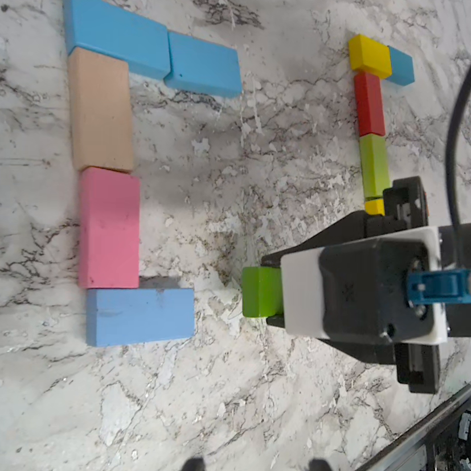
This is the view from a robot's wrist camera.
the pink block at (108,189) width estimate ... 1.2 inches.
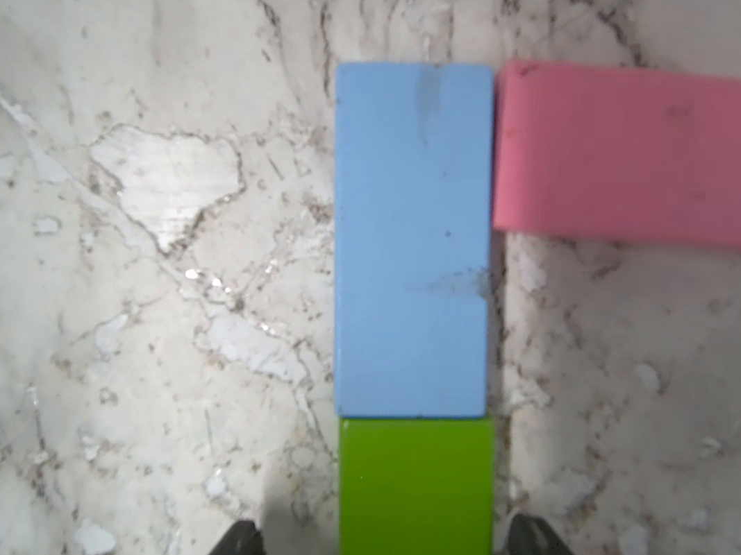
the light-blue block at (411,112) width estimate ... 1.1 inches.
